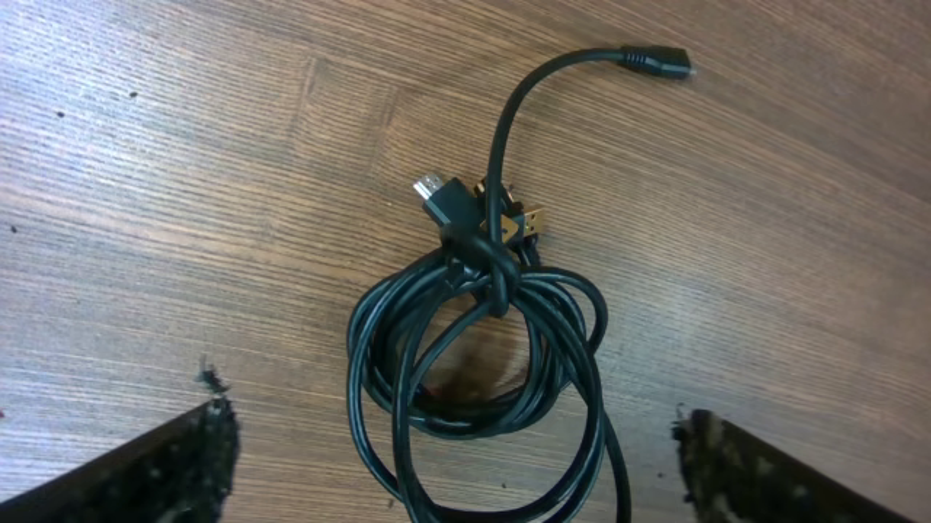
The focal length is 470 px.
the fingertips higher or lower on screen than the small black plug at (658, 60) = lower
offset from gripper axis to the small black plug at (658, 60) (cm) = right by 9.5, then up by 6.0
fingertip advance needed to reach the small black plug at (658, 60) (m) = 0.181
